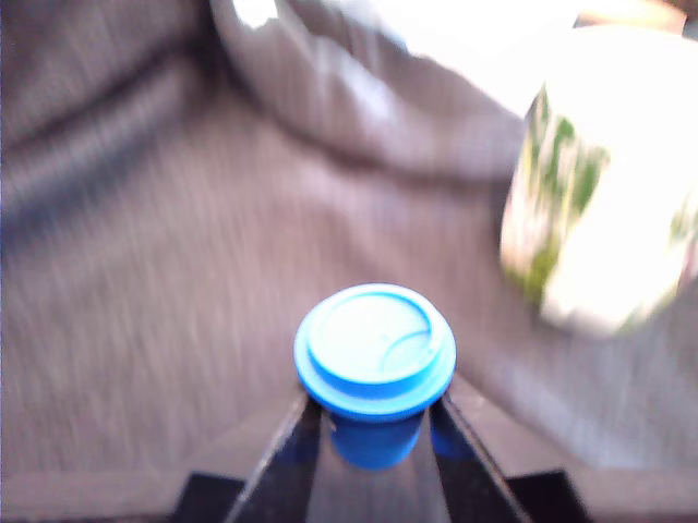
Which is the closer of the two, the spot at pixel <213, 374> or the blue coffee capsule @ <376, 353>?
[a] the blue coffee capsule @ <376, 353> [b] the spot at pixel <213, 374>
a
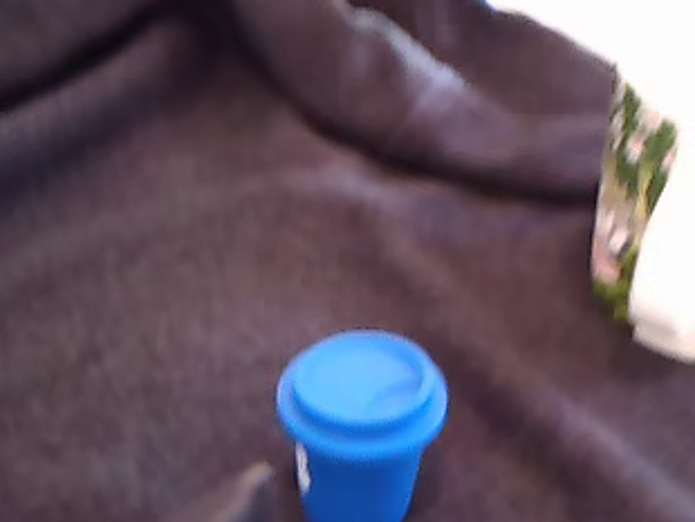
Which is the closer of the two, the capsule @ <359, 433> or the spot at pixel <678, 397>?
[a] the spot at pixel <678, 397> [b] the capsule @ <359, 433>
b
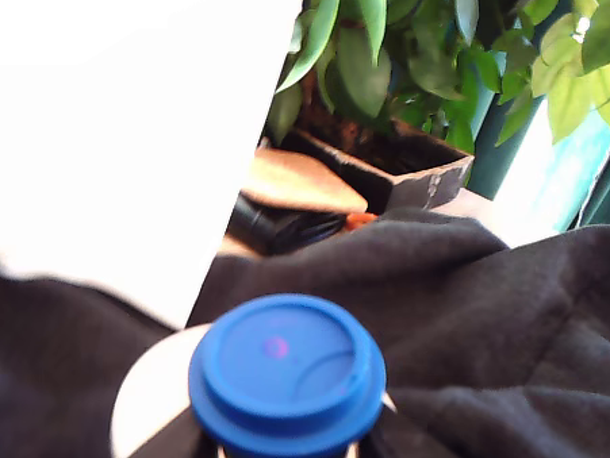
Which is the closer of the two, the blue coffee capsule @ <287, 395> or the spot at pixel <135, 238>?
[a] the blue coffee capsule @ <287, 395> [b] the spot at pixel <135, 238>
a
